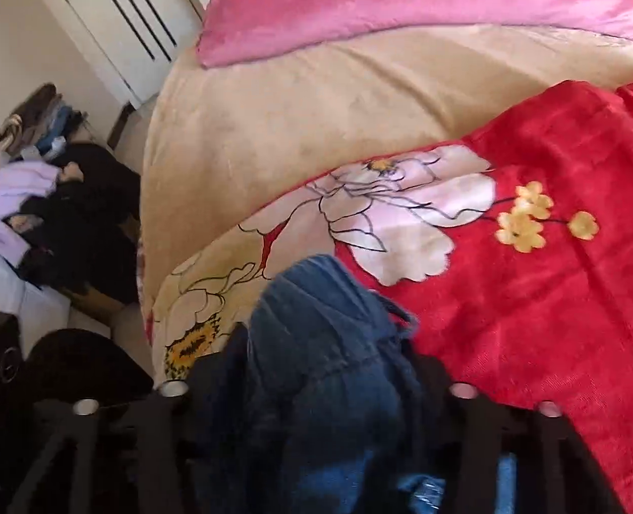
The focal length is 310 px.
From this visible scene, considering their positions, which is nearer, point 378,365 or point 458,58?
point 378,365

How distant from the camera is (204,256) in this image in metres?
0.203

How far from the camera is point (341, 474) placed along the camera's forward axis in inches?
2.60

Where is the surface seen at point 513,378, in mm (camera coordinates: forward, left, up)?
(104, -82, -51)

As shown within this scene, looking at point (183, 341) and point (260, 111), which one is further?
point (260, 111)

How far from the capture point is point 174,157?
0.979ft

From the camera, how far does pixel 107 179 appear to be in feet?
2.696

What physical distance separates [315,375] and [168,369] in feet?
0.430

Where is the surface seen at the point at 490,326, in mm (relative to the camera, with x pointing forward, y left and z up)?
(118, -76, -30)

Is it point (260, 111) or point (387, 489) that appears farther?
point (260, 111)

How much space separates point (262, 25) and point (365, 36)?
5.70 inches

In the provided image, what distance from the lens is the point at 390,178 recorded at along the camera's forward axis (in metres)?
0.163

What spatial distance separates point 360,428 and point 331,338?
2.6 cm

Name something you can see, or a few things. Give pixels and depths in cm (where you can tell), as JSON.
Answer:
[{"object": "jeans", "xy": [321, 387], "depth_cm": 7.6}, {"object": "bedspread", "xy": [568, 286], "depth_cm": 11.3}, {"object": "beige blanket", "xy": [315, 105], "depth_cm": 26.4}, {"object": "white door", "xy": [124, 9]}]

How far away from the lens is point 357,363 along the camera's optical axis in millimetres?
77

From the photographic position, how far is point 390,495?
6.7cm

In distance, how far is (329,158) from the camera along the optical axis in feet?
0.702

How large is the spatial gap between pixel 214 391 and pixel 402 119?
0.226 meters
